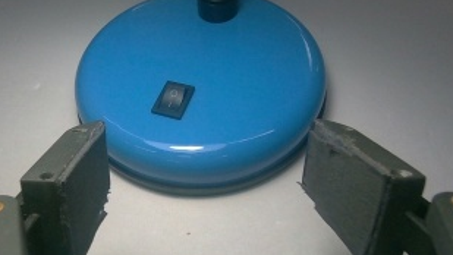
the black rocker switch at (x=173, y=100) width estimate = 1.5 cm
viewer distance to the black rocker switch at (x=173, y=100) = 15.6 cm
